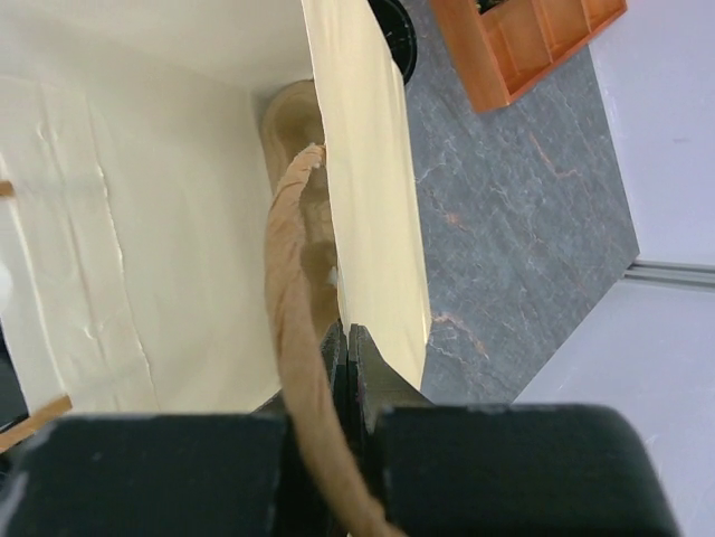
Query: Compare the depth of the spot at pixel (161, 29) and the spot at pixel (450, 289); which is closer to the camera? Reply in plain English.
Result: In the comparison between the spot at pixel (161, 29) and the spot at pixel (450, 289), the closer to the camera is the spot at pixel (161, 29).
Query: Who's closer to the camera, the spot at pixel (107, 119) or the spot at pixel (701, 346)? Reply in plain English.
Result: Depth-wise, of the spot at pixel (107, 119) and the spot at pixel (701, 346), the nearer is the spot at pixel (107, 119).
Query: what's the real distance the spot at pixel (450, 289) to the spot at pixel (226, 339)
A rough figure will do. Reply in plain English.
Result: A straight line from the spot at pixel (450, 289) to the spot at pixel (226, 339) would be 30 centimeters long.
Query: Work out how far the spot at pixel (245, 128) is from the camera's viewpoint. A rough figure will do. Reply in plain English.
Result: The camera sees the spot at pixel (245, 128) at a depth of 28 centimeters.
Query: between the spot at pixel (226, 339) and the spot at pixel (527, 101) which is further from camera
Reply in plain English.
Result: From the camera's viewpoint, the farther of the spot at pixel (226, 339) and the spot at pixel (527, 101) is the spot at pixel (527, 101).
